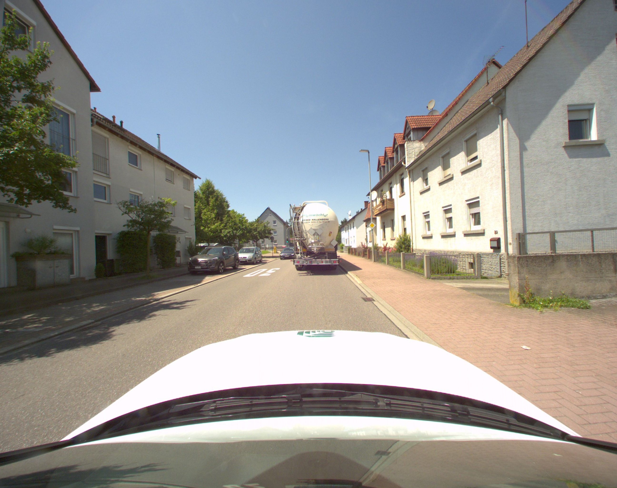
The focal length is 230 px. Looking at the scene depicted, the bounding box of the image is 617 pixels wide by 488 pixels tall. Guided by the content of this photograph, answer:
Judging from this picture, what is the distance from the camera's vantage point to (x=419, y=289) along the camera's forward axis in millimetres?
7095

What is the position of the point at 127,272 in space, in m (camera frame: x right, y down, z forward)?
(-10.93, 1.76, 13.65)

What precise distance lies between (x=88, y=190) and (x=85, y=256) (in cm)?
320

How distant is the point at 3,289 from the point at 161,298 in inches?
228

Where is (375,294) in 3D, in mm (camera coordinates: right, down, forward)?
(1882, 1519, 6917)

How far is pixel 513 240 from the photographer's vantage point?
8497mm

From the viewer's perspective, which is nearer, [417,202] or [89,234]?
[89,234]

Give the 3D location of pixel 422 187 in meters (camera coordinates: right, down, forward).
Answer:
(7.37, -3.65, 15.45)

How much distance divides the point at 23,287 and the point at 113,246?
17.6 feet

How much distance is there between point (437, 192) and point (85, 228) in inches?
732

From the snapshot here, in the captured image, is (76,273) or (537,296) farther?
(76,273)

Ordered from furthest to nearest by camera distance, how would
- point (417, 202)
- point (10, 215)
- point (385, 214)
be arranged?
1. point (385, 214)
2. point (417, 202)
3. point (10, 215)

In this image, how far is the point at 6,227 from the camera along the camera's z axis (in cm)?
846

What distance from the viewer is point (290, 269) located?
15093 millimetres

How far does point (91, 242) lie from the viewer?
11482 millimetres

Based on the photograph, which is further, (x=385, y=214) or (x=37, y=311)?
(x=385, y=214)

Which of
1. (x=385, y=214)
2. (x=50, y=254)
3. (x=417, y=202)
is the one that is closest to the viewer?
(x=50, y=254)

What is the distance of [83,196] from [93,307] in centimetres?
808

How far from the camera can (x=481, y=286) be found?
747 cm

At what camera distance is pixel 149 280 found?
10871mm

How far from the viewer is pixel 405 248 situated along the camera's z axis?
1735 cm

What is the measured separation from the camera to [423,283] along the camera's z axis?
8128mm

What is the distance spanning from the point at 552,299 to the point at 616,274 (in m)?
1.44
